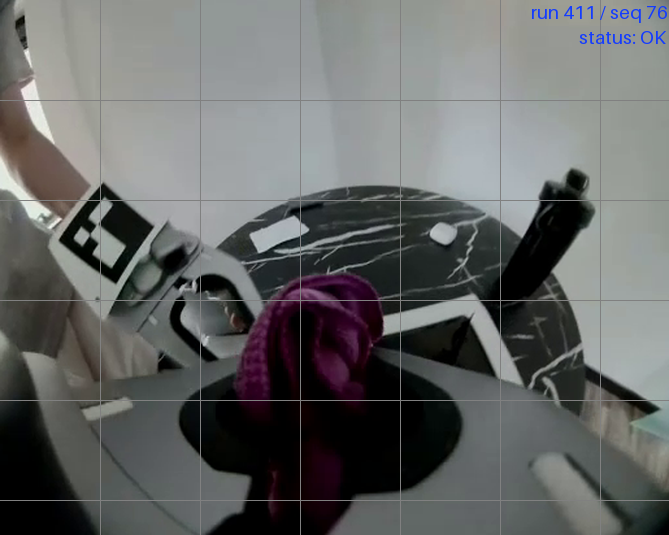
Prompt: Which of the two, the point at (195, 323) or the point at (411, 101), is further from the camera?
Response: the point at (411, 101)

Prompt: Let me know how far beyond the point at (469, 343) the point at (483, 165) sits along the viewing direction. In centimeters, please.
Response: 35.8 cm

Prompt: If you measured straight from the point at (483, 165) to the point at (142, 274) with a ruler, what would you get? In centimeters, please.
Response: 84.9 cm

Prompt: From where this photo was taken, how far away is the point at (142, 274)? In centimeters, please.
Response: 10.5 cm

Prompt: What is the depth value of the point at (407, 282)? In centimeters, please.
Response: 32.9 cm

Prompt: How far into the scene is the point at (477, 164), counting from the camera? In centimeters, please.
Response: 54.1 cm

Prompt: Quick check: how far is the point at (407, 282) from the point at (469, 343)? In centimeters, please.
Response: 16.7 cm

